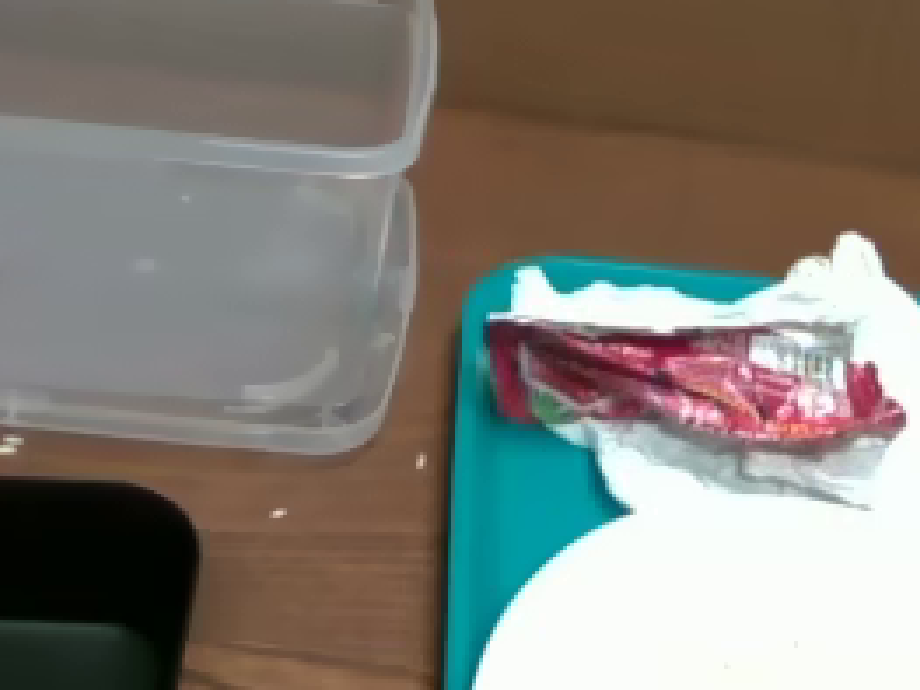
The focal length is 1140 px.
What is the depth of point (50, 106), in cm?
49.0
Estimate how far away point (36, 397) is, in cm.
35.7
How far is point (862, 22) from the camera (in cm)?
59.0
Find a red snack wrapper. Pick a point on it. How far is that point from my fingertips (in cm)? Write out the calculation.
Where the fingertips would meet: at (483, 669), depth ≈ 9.5 cm
Red snack wrapper: at (757, 387), depth ≈ 37.2 cm
Forward = object depth - fingertip depth = 37.2 - 9.5 = 27.7 cm
Right of the fingertips ≈ 8.7 cm
Down from the fingertips ≈ 0.6 cm
Total distance = sqrt(forward^2 + right^2 + down^2) = sqrt(27.7^2 + 8.7^2 + 0.6^2) = 29.0 cm
